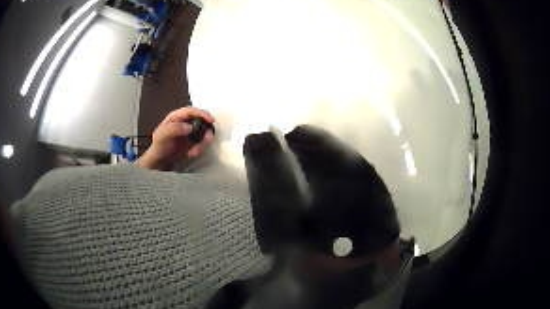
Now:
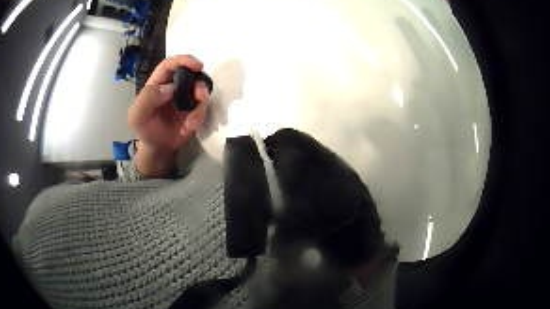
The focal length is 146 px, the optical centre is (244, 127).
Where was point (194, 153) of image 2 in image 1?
[207, 157]
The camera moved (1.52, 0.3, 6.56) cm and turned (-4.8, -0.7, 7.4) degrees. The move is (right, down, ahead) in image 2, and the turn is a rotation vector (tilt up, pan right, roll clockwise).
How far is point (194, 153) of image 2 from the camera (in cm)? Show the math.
Same point in image 1: (207, 157)
Lens distortion: small
With the camera's turn undone = (207, 157) rotated by (4.8, 0.7, -7.4) degrees = (213, 149)
Disparity in x = 213 - 194 = 19 px
Pixels from centre = 213 - 244 = -31 px
Depth = (focal length × move right - pixels from centre × move ahead) / disparity = (146 × 1.52 - (-31) × 6.56) / 19 = (221.92 - (-203.36)) / 19 = 425.28 / 19 = 22.4 cm
